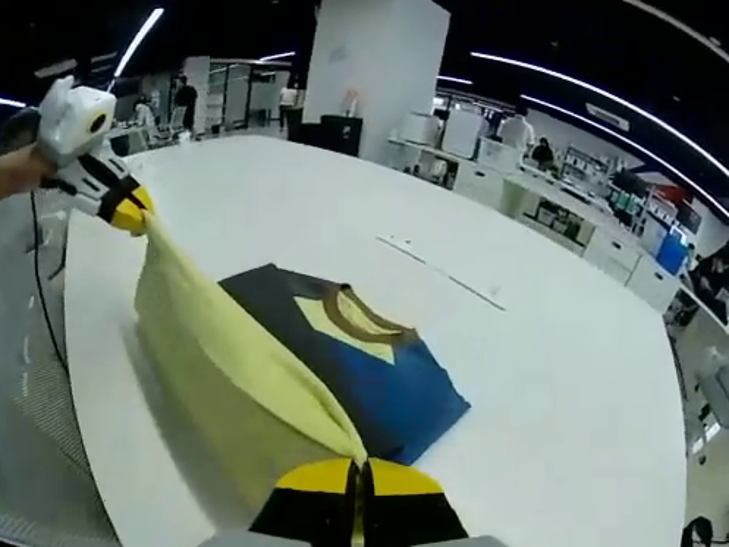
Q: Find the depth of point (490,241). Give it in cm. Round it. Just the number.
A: 74
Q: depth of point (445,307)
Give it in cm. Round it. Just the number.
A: 45
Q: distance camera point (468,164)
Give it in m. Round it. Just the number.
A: 2.25
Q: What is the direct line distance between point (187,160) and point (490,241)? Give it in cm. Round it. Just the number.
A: 118
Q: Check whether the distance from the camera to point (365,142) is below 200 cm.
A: no
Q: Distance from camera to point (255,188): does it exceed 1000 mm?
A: no
